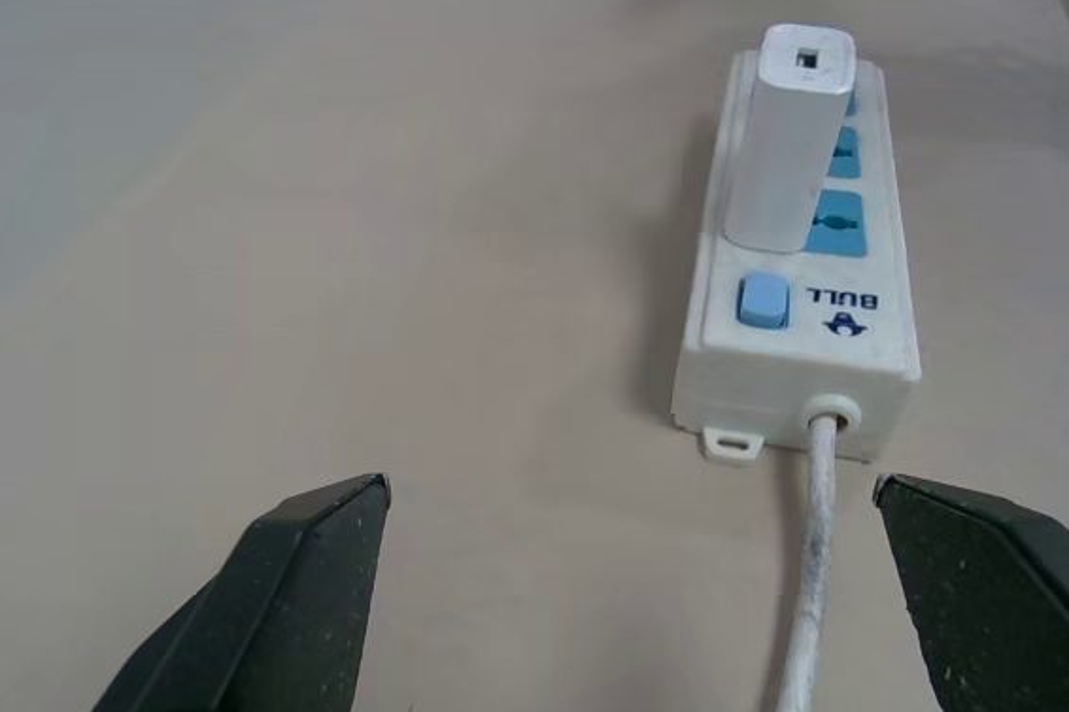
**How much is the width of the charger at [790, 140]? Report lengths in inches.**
0.8 inches

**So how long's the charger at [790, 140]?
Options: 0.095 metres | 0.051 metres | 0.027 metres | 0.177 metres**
0.051 metres

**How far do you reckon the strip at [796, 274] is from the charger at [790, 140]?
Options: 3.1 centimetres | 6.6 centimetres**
3.1 centimetres

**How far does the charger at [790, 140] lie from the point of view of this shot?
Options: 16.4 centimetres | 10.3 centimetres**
16.4 centimetres

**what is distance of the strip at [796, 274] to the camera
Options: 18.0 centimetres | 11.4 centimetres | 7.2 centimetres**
18.0 centimetres

